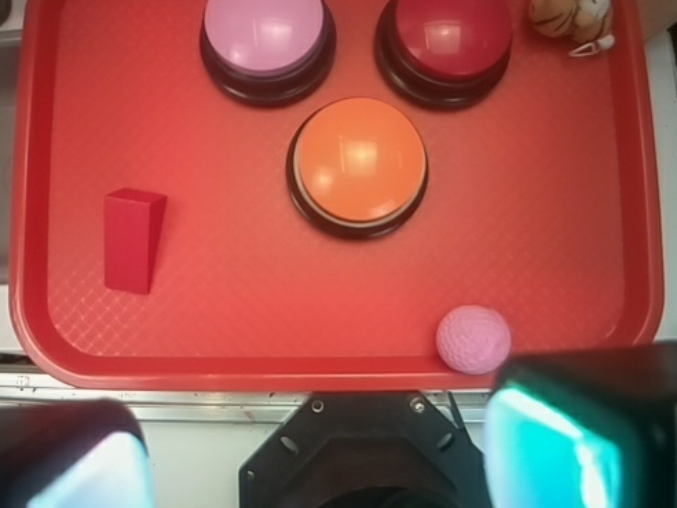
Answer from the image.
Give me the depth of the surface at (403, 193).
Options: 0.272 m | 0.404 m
0.272 m
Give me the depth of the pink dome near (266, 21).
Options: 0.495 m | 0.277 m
0.277 m
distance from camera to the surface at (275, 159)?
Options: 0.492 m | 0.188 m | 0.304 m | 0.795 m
0.304 m
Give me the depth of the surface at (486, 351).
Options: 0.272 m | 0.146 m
0.272 m
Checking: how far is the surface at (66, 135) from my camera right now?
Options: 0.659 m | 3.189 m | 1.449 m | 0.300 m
0.300 m
